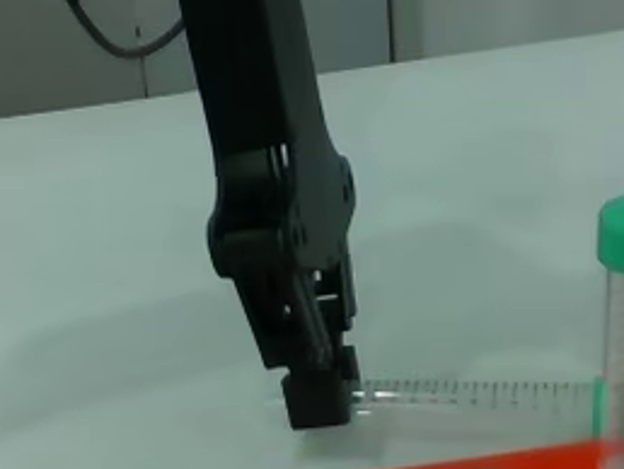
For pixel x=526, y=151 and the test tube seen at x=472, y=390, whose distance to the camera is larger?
Pixel x=526, y=151.
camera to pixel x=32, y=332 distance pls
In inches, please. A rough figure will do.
22 in.
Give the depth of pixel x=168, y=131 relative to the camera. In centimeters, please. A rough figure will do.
77 cm.
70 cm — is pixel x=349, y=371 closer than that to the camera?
Yep.
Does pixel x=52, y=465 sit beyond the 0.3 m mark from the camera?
Yep.
